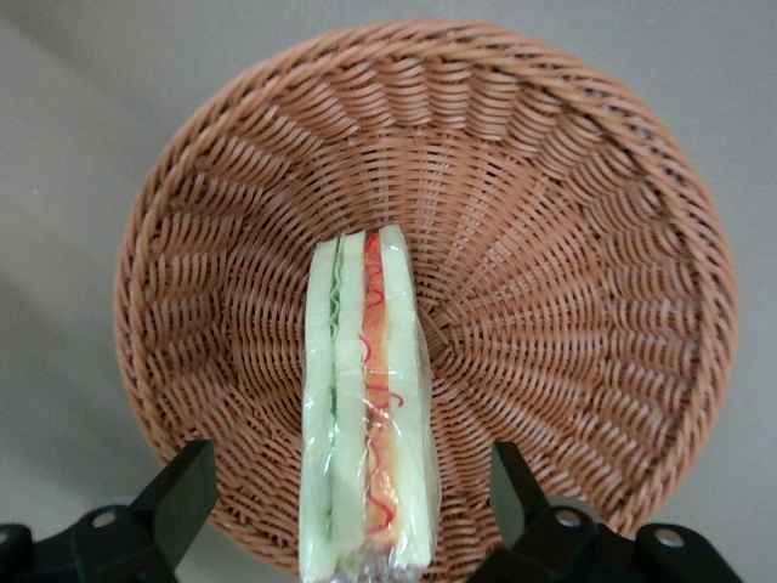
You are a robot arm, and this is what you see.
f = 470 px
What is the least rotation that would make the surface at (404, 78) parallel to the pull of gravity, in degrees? 36
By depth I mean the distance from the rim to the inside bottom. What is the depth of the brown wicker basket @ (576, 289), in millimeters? 42
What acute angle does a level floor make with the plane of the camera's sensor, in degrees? 15
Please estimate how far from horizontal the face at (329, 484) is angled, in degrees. 47
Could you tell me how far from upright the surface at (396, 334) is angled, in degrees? 48
